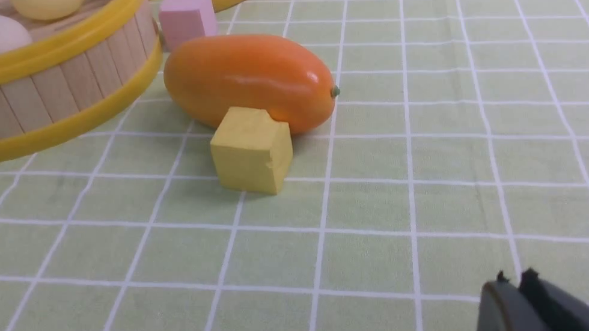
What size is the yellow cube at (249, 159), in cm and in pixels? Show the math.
Physical span ≈ 4.9 cm
Endpoints: (245, 191), (257, 108)
Span in pixels = √((257 - 245)² + (191 - 108)²) = 84 px
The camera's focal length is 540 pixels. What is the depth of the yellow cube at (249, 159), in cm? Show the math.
Depth = focal length · physical span / span in pixels = 540 · 4.9 / 84 = 31.5 cm
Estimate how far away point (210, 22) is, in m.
0.442
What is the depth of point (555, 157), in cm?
32.3
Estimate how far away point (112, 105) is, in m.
0.387
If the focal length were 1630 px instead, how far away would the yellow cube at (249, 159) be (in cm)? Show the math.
Depth = focal length · physical span / span in pixels = 1630 · 4.9 / 84 = 95.1 cm
